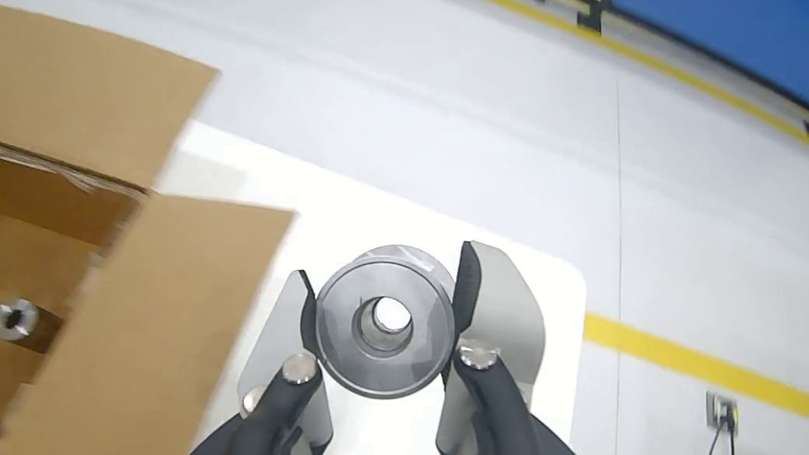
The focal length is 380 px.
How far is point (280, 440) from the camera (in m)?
0.075
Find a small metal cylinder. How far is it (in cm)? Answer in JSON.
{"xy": [21, 323], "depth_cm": 31.9}
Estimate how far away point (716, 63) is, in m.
1.853
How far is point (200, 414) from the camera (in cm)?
18.2
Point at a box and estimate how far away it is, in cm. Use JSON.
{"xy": [45, 128], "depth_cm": 26.8}
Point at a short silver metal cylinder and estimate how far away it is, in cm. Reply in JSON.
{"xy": [377, 358], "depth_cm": 10.6}
